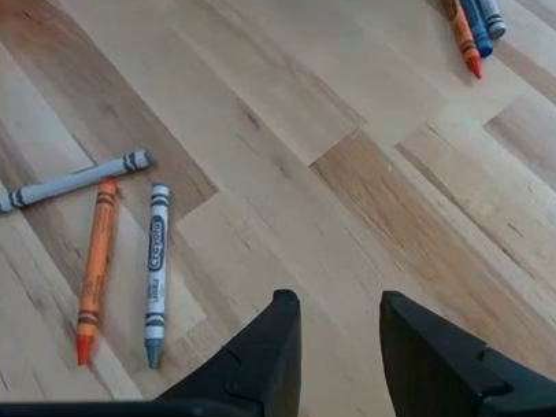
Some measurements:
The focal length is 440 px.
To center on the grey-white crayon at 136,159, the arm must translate left.
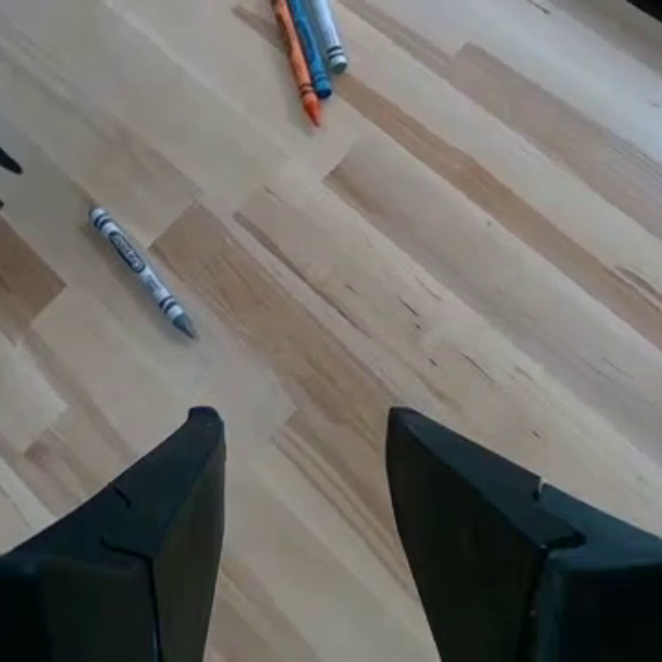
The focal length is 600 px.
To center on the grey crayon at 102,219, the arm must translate left.
